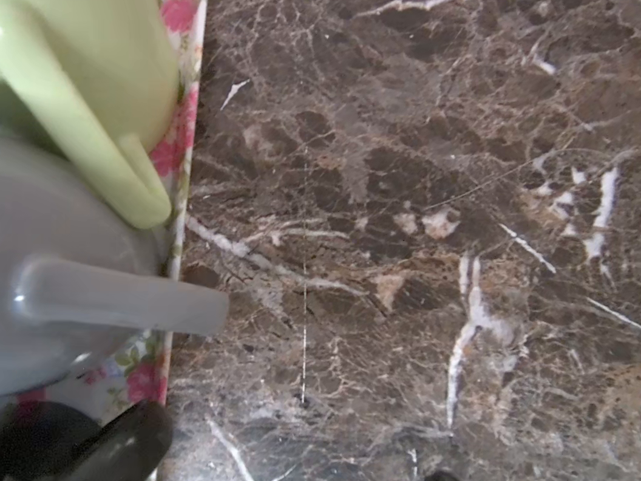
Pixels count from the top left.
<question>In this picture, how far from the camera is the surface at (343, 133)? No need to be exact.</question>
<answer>Around 20 centimeters.</answer>
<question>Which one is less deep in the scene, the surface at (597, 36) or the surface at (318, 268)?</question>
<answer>The surface at (318, 268).</answer>
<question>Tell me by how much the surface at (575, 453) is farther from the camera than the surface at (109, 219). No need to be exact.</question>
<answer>Around 7 centimeters.</answer>
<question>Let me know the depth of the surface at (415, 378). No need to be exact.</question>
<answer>Around 19 centimeters.</answer>
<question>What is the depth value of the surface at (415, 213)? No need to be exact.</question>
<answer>Around 20 centimeters.</answer>
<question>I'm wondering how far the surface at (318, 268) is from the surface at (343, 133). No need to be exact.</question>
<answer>Around 6 centimeters.</answer>
